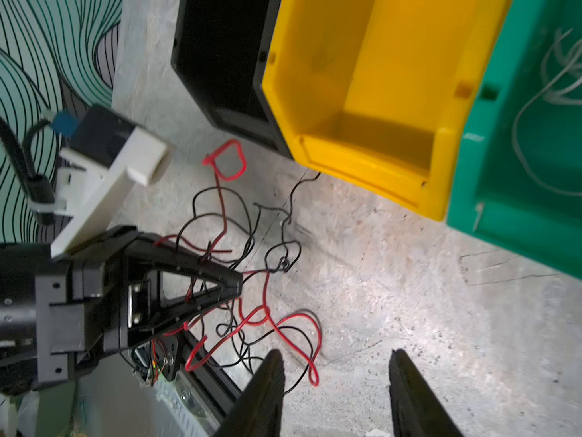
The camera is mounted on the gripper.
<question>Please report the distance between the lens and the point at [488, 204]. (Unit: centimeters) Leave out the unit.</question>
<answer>11.5</answer>
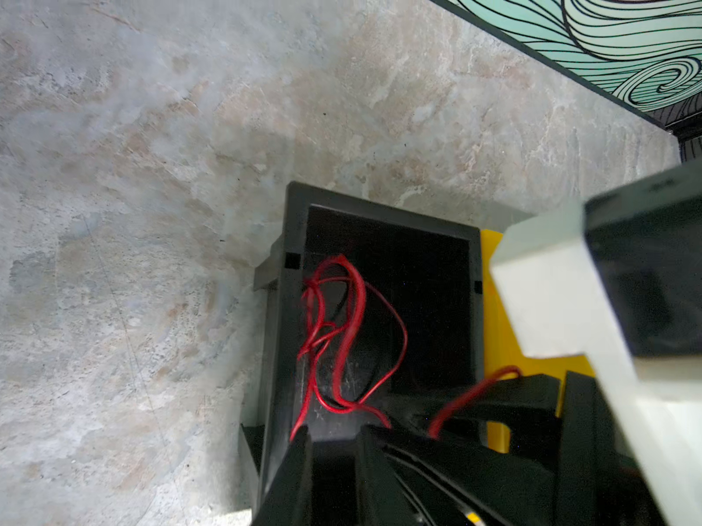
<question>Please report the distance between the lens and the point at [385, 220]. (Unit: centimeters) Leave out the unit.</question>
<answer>16.1</answer>
